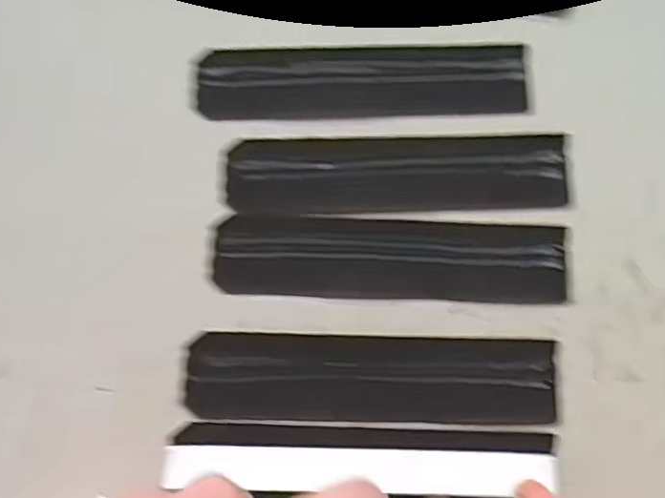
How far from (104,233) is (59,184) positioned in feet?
0.097

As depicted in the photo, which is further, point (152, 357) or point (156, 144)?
point (156, 144)

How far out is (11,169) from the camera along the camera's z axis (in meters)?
0.267

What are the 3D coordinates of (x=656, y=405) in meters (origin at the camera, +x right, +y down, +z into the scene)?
(0.122, 0.059, 0.236)

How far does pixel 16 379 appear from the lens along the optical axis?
24.4 centimetres

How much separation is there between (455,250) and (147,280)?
123mm

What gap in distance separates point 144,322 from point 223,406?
0.044 meters

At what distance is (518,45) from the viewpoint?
273mm

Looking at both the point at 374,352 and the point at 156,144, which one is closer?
the point at 374,352

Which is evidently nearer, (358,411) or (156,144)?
(358,411)

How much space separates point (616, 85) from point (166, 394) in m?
0.222

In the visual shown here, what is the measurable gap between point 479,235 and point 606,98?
8.0 cm

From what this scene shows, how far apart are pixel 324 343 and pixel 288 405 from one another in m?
0.027

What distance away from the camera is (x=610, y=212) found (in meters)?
0.255

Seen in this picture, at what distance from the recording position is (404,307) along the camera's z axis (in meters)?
0.245

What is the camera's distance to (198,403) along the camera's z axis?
0.239 m

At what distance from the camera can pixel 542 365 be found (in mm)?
240

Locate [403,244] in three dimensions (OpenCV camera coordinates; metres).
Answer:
(0.029, -0.002, 0.260)

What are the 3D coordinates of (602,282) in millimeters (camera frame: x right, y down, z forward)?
(106, 13, 248)

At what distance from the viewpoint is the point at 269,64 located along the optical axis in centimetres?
27.5

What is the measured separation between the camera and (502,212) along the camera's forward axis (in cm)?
25.9
